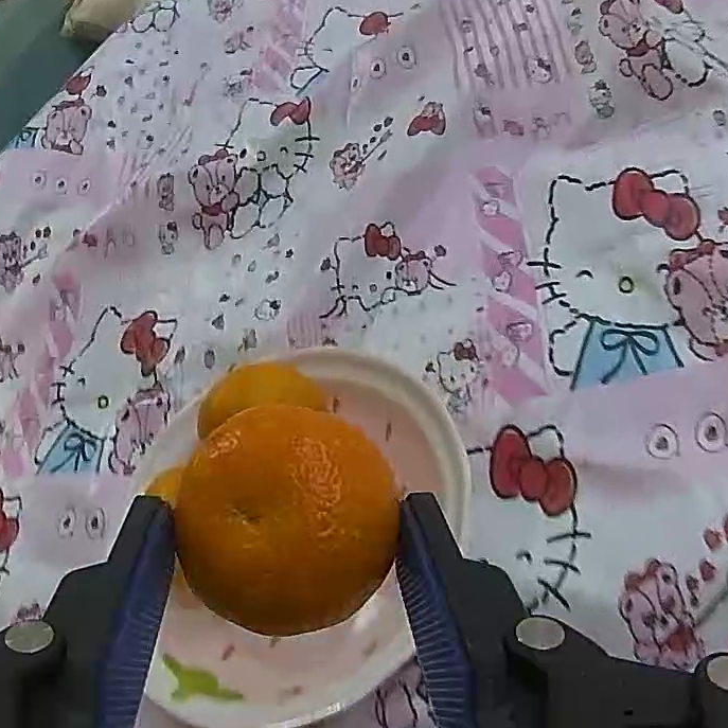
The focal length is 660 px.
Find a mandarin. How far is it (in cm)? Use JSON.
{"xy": [289, 501], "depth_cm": 11.2}
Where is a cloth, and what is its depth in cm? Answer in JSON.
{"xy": [690, 166], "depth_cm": 29.0}
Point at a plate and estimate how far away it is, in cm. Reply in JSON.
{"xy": [225, 678], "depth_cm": 27.8}
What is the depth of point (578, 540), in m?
0.232
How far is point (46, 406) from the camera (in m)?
0.440
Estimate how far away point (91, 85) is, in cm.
59.2
